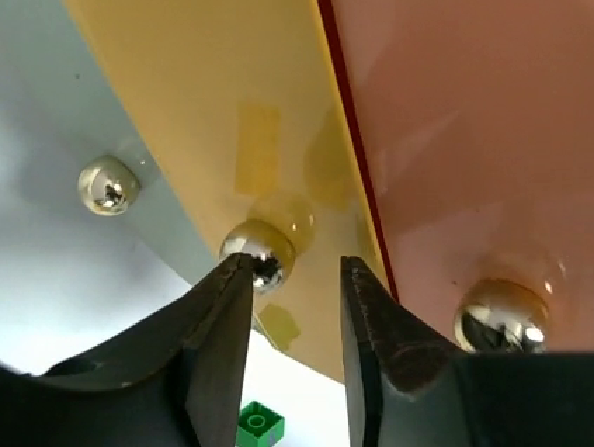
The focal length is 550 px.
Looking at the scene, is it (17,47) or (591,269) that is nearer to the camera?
(591,269)

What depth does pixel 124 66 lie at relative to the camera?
0.476 feet

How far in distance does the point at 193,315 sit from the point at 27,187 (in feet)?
0.603

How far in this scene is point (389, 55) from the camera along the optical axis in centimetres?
10.5

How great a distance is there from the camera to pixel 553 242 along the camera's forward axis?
0.118 metres

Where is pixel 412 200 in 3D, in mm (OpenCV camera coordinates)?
(28, -6, 132)

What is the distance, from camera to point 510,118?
101 mm

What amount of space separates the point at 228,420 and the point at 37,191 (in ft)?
0.595

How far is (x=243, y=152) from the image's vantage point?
14.8cm

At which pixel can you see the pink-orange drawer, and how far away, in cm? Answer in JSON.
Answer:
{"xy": [538, 115], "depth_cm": 9.8}

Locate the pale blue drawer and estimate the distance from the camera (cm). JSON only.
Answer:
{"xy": [52, 75], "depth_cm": 18.4}

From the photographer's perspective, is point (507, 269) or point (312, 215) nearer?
point (507, 269)

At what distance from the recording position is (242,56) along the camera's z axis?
0.399 ft

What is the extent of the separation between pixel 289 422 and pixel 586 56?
18.65 inches

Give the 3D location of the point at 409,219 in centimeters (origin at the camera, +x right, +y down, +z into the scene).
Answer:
(2.8, -0.1, 13.7)

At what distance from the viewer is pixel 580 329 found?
130 mm

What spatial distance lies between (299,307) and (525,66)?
0.392ft

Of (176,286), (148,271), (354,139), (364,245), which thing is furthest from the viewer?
(176,286)

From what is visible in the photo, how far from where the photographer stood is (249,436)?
0.417 metres
